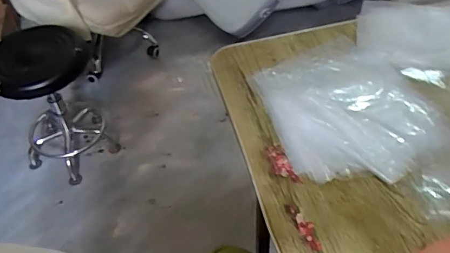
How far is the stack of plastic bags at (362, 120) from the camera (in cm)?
65.0
